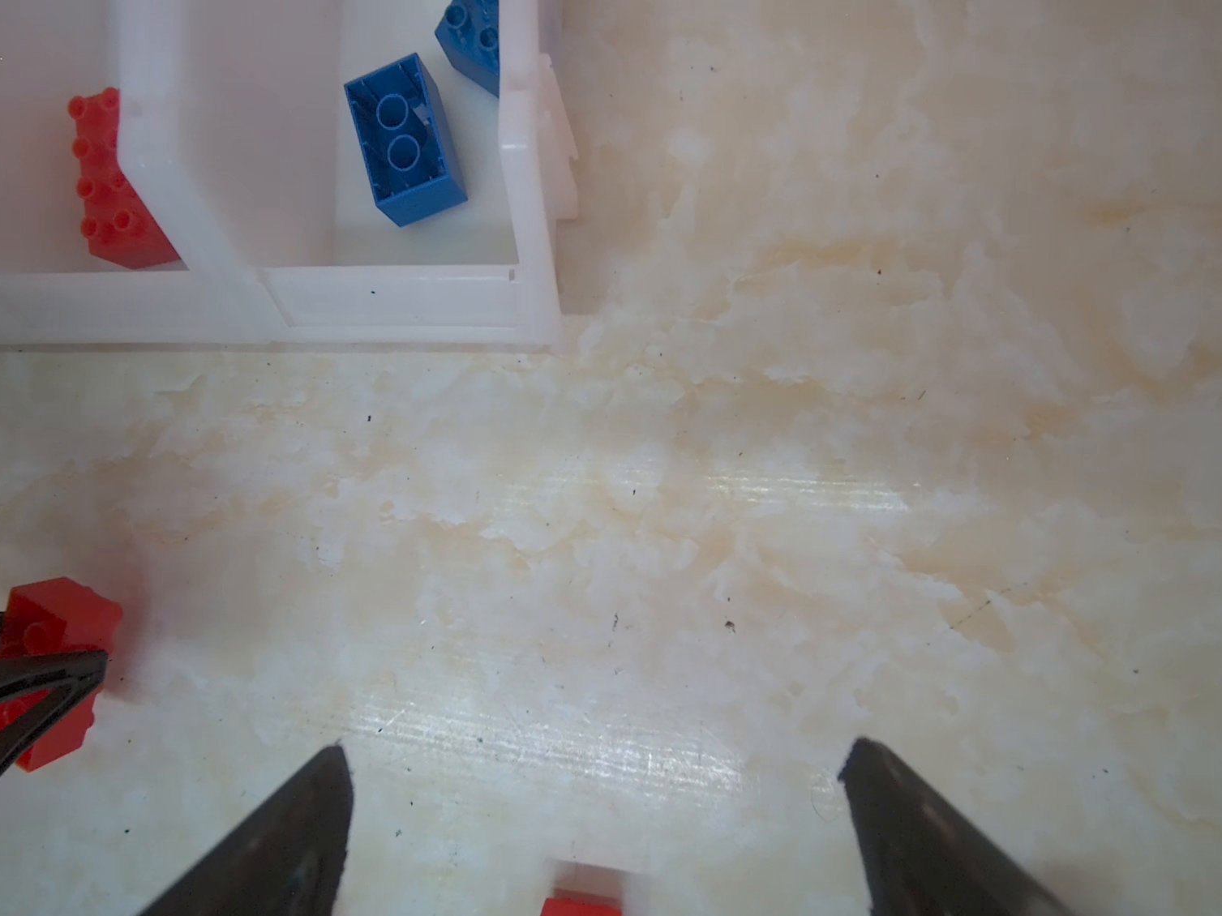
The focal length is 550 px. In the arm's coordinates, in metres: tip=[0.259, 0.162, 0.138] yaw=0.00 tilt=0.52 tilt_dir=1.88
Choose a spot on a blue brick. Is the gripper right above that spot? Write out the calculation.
Blue brick: pixel (393, 99)
Where the gripper would land: (644, 609)
Gap right in the image ≈ -0.092 m
Gap up in the image ≈ 0.186 m
Image right, in the arm's axes = (cos(yaw), sin(yaw)) = (cos(0.00), sin(0.00)) = (1.000, 0.000)
Image up, in the arm's axes = (-sin(yaw), cos(yaw)) = (0.000, 1.000)
Move = gap right × image right + gap up × image up = -0.092 × (1.000, 0.000) + 0.186 × (0.000, 1.000) = (-0.092, 0.186) m
Goal = tip + move = (0.259, 0.162) + (-0.092, 0.186) = (0.167, 0.348) m
Distance to move = √((-0.092)² + 0.186²) = 0.208 m
Lined up (within 0.02 m)? 0.208 ≥ 0.02, so no
